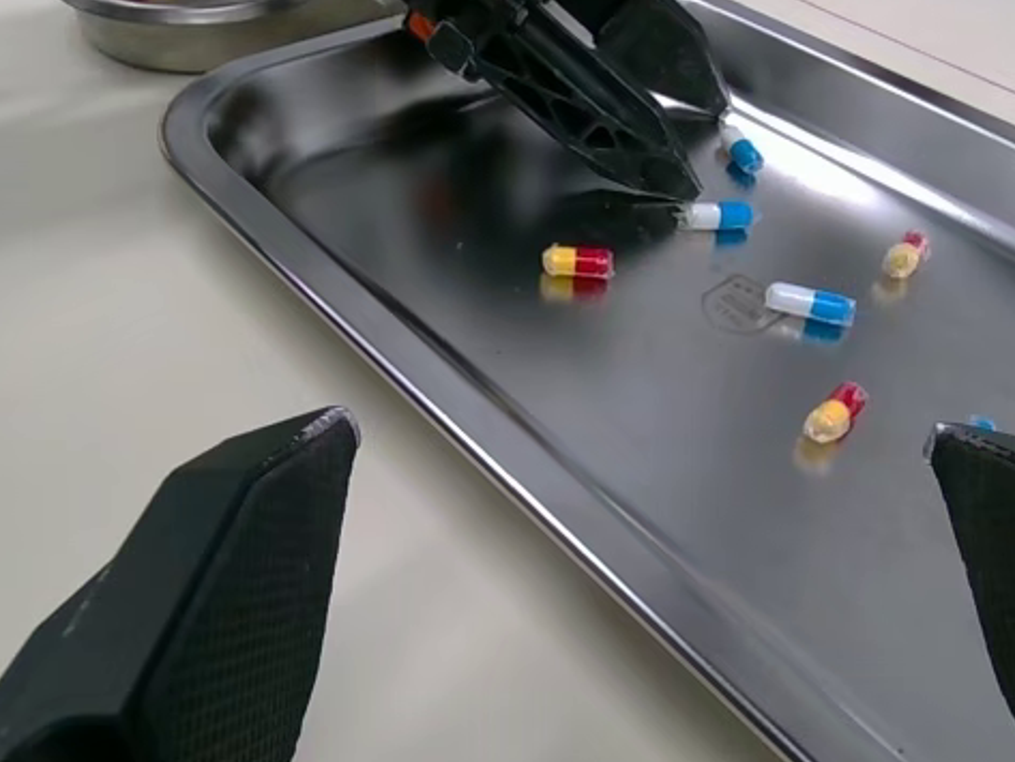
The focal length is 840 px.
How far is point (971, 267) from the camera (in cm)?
24.9
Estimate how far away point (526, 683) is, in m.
0.14
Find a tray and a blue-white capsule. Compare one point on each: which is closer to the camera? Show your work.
Tray: pixel (636, 408), depth ≈ 19.4 cm
Blue-white capsule: pixel (818, 305), depth ≈ 22.1 cm
Depths: 19.4 < 22.1
Closer to the camera: tray
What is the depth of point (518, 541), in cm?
16.3
